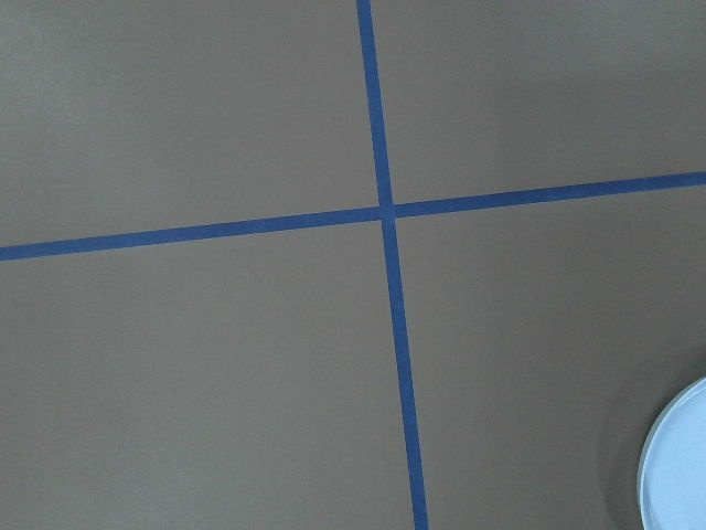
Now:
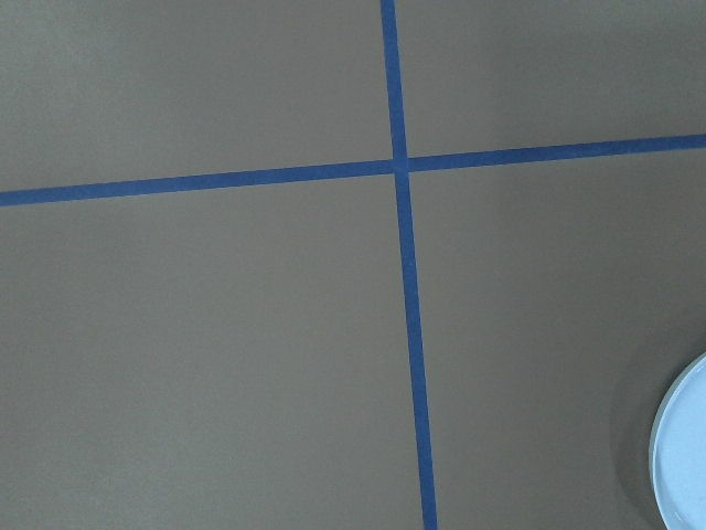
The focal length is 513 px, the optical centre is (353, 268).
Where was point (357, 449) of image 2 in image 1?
[352, 489]
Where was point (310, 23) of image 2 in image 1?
[297, 80]
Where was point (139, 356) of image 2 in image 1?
[138, 402]
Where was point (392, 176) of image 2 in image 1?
[379, 222]
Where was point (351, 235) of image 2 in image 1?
[341, 280]
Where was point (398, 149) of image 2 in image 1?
[384, 197]
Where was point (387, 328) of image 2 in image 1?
[378, 369]
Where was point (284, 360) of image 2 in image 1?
[278, 403]
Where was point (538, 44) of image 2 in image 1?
[515, 93]
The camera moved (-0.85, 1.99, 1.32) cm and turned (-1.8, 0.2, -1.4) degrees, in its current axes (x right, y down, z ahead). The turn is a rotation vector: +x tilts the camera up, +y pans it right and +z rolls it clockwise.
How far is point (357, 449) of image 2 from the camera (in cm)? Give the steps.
In image 1: (352, 489)
Lens distortion: small
Corrected for the turn = (352, 489) rotated by (1.8, -0.2, 1.4) degrees = (345, 470)
Disparity in y = 470 - 449 = 21 px
Pixels from centre = 470 - 268 = 202 px
Depth = (focal length × move down - pixels from centre × move ahead) / disparity = (513 × 1.99 - 202 × 1.32) / 21 = (1020.87 - 266.64) / 21 = 754.23 / 21 = 35.9 cm
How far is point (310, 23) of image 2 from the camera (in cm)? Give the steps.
In image 1: (297, 80)
Lens distortion: small
Corrected for the turn = (297, 80) rotated by (1.8, -0.2, 1.4) degrees = (299, 60)
Disparity in y = 60 - 23 = 37 px
Pixels from centre = 60 - 268 = -208 px
Depth = (focal length × move down - pixels from centre × move ahead) / disparity = (513 × 1.99 - (-208) × 1.32) / 37 = (1020.87 - (-274.56)) / 37 = 1295.43 / 37 = 35.0 cm
